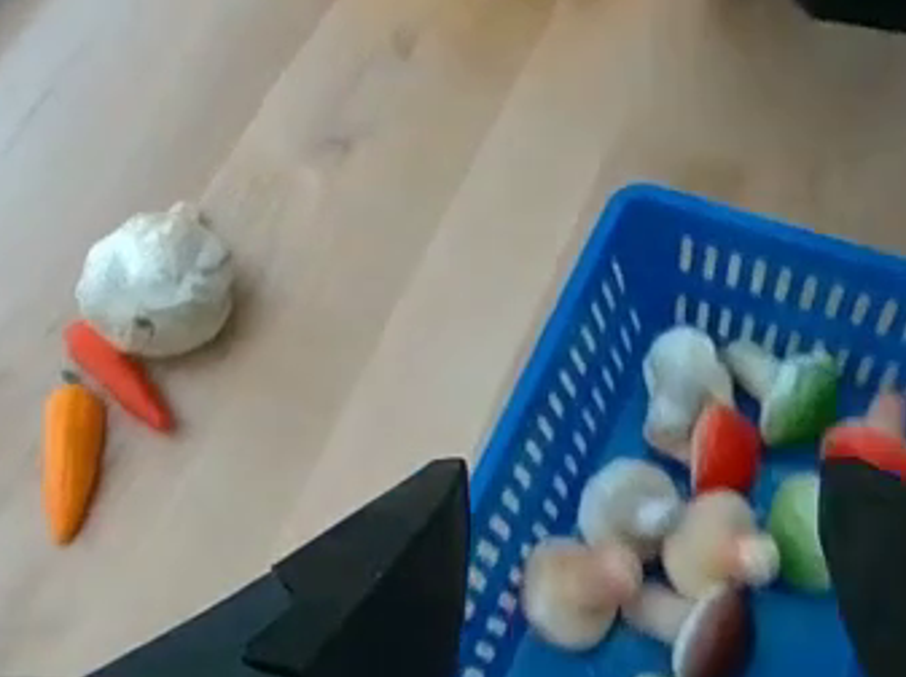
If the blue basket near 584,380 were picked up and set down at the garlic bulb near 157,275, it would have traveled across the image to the left.
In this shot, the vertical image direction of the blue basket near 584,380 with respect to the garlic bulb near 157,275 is down.
